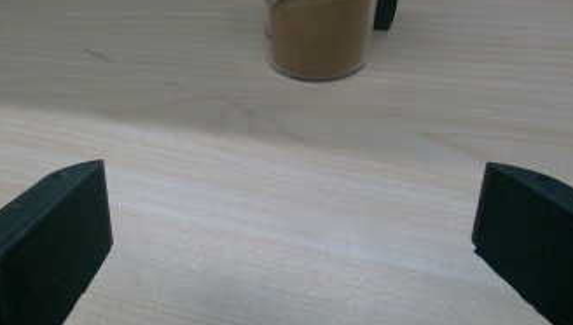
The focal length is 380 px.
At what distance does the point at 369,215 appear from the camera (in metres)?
0.20

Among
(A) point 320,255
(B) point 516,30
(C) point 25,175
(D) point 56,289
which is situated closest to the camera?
(D) point 56,289

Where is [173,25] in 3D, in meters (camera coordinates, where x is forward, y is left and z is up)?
(0.336, 0.104, 0.126)

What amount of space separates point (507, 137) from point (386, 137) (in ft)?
0.23

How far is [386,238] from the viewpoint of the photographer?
0.19 metres

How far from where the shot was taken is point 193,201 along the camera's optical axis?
20.2 cm

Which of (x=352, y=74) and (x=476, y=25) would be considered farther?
(x=476, y=25)

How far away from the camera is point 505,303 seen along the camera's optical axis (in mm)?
168

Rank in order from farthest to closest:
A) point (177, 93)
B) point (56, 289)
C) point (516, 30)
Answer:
point (516, 30) > point (177, 93) > point (56, 289)

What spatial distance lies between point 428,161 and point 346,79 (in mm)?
89

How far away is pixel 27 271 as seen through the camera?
2.32 inches

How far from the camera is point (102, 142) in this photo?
233 mm

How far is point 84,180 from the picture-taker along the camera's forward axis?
2.98 inches

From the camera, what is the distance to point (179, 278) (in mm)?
172

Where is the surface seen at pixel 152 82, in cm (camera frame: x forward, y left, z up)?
(27.5, 10.1, 6.0)

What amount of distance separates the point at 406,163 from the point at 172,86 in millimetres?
170

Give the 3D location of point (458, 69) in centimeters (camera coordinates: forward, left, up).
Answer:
(28.4, -12.4, 6.8)

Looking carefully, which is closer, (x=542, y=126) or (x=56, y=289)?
(x=56, y=289)

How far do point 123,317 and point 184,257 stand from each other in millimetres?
36

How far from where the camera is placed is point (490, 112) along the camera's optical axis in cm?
25.1

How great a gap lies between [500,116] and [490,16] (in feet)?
0.45

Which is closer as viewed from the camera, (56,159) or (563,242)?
(563,242)

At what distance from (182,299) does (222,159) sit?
84mm
